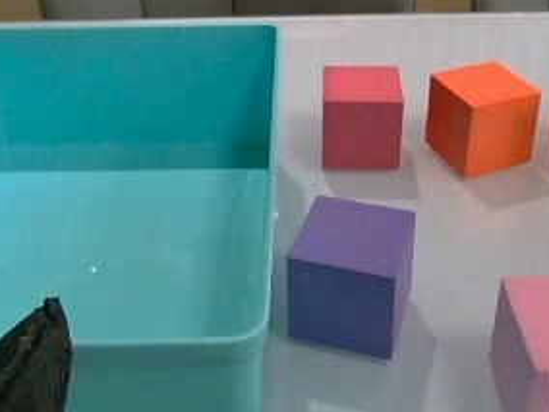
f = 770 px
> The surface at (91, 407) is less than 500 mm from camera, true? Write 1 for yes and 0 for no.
1
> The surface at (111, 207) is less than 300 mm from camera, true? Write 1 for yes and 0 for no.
0
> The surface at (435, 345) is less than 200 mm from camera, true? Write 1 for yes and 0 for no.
0
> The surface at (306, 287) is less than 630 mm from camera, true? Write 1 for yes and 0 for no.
1
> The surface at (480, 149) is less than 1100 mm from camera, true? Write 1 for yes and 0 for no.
1
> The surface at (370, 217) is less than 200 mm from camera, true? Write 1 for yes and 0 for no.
0
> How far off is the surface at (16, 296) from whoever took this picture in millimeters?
478 mm
